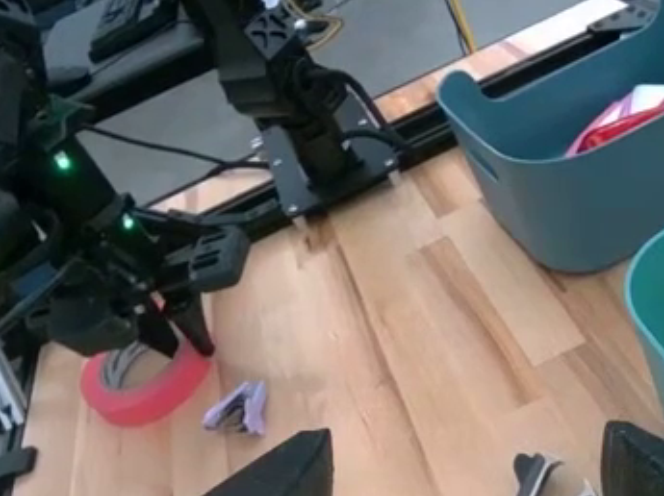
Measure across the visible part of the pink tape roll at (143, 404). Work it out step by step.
Physical span ≈ 10.6 cm
Opposite edges: (84, 395), (204, 376)
Apparent span = sqrt((204 - 84)^2 + (395 - 376)^2) = 121 px
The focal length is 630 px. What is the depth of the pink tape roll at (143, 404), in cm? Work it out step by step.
Depth = focal length * physical span / apparent span = 630 * 10.6 / 121 = 55.2 cm
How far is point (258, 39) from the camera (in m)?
0.525
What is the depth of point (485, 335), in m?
0.465
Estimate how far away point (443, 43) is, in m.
2.813
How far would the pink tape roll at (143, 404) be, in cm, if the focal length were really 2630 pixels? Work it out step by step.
Depth = focal length * physical span / apparent span = 2630 * 10.6 / 121 = 230.4 cm
